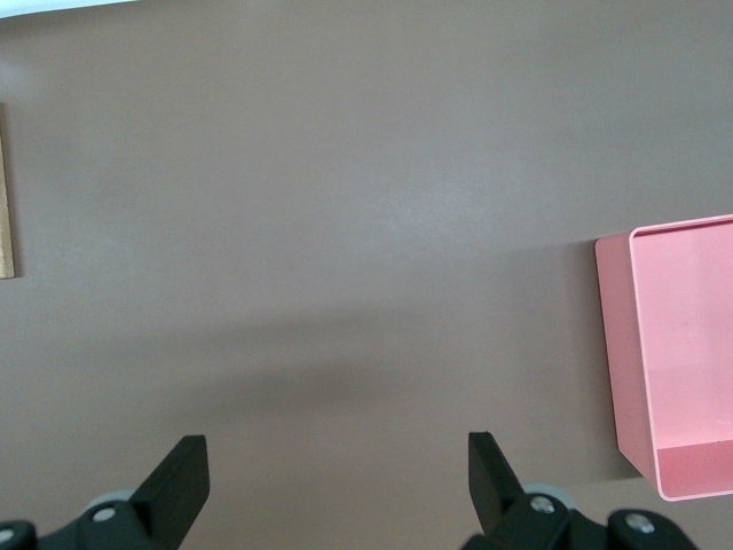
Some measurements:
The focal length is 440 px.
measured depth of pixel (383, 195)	23.5 in.
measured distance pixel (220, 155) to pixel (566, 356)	21.4 in.
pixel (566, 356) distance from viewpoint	23.7 in.
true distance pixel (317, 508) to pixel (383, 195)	17.4 in.
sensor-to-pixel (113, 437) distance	24.3 in.
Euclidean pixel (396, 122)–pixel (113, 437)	23.1 in.
